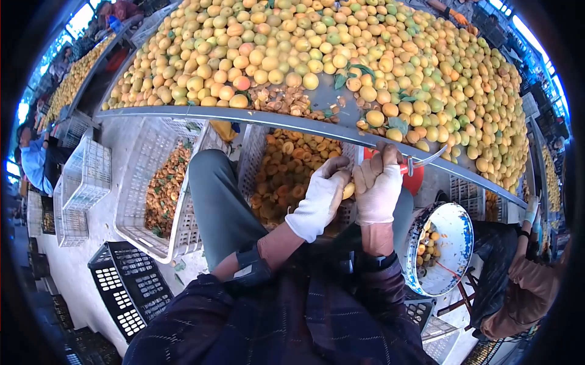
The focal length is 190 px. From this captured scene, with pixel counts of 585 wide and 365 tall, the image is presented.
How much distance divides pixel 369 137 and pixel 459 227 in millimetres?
536

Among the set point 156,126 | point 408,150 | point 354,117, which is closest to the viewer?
point 408,150

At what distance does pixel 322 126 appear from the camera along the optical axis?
358 mm

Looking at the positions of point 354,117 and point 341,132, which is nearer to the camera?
point 341,132

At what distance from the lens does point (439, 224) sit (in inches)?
22.95

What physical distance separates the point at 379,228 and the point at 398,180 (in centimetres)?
8.1

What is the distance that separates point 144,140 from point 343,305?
891 millimetres

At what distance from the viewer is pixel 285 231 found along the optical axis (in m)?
0.276

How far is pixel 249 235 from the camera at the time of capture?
0.390 meters

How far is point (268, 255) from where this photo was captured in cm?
26.4

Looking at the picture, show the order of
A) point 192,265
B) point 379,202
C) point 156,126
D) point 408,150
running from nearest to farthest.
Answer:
point 379,202 → point 408,150 → point 156,126 → point 192,265

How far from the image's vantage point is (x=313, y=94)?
0.441 m

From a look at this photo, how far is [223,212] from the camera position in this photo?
1.206ft

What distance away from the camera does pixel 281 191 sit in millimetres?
658

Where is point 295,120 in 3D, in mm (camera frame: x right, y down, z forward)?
(7, -130, 359)

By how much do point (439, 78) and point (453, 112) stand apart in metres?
0.125

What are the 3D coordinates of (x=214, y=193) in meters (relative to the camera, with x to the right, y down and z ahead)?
(-0.158, 0.017, 0.361)

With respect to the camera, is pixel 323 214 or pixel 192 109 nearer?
pixel 323 214

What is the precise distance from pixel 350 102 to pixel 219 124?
512mm

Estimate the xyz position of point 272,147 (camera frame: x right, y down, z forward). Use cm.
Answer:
(-7.9, -15.5, 76.2)

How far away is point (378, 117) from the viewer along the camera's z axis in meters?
0.386

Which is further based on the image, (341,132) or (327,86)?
(327,86)

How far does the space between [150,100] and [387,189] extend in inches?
25.25
